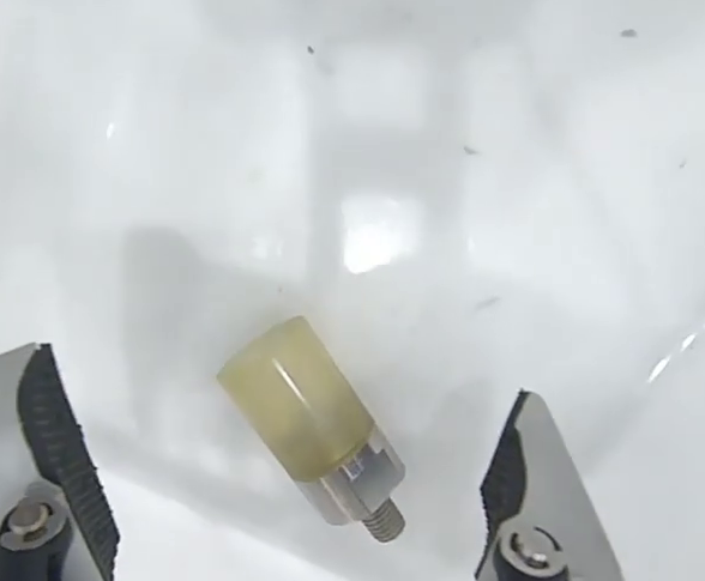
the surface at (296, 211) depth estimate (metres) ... 0.135
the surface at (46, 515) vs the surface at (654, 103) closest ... surface at (46, 515)
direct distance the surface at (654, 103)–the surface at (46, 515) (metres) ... 0.135
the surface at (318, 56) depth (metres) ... 0.126
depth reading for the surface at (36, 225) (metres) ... 0.139
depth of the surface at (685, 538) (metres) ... 0.152
